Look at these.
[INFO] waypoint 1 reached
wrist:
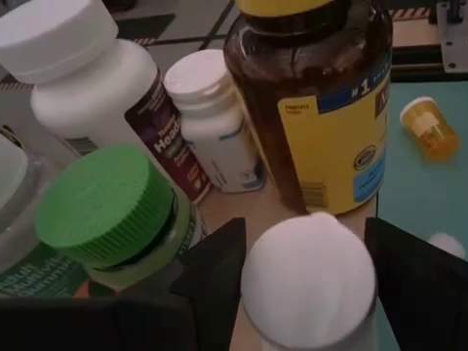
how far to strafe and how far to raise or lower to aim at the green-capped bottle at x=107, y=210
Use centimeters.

Left 6.7 cm, up 0.9 cm.

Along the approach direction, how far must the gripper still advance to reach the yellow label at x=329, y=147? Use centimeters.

3.8 cm.

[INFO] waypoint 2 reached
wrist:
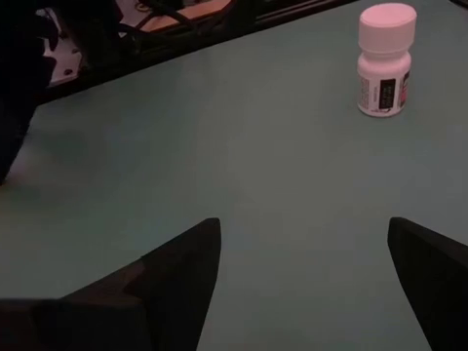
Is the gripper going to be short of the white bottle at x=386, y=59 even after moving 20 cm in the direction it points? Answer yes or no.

No.

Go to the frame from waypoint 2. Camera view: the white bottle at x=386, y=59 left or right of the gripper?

Right.

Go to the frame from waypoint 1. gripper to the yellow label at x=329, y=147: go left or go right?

Right.

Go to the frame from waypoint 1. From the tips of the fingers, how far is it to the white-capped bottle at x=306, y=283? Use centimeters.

3.2 cm.

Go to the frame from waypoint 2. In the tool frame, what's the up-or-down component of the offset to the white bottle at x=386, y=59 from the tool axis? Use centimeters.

Up 5.8 cm.

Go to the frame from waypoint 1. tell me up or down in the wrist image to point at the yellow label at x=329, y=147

Up.

